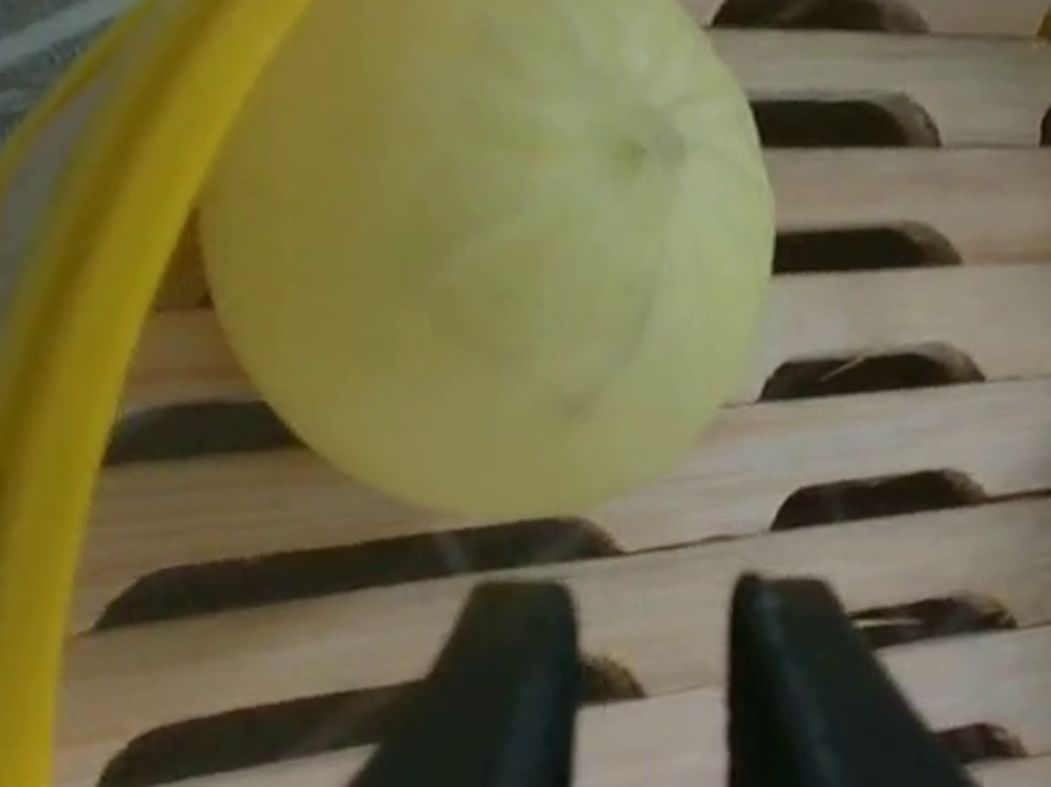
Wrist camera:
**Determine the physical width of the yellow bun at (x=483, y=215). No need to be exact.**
5 centimeters.

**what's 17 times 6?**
102

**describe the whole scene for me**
a round, pale yellow item that looks like a bun sits on a light wooden surface with rows of dark slots. a bright yellow curved edge runs down the left side. two black gripper fingers poke in from the bottom.

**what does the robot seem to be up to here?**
probably reaching for the round item

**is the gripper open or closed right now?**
it's open, with a gap between the two fingers.

